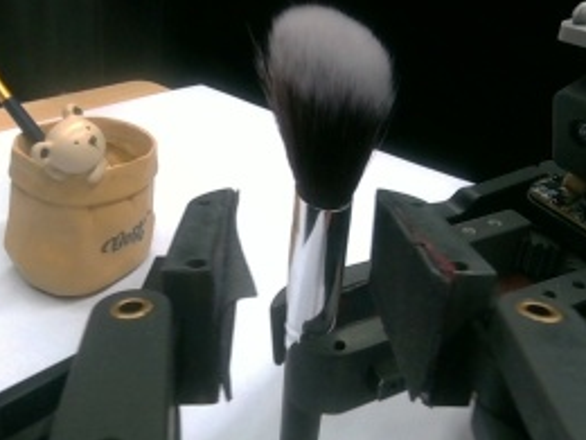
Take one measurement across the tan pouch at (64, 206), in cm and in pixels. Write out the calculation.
Real size: about 7.4 cm
Endpoints: (11, 204), (153, 210)
Size in the image = sqrt((153 - 11)^2 + (210 - 204)^2) = 142 px
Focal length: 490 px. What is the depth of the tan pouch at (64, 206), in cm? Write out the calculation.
Distance = focal length * real size / size in the image = 490 * 7.4 / 142 = 25.5 cm
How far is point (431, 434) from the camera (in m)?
0.23
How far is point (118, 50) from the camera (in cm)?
159.4
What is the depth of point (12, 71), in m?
1.75
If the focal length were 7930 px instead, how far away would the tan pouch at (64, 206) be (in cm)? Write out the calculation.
Distance = focal length * real size / size in the image = 7930 * 7.4 / 142 = 413.3 cm
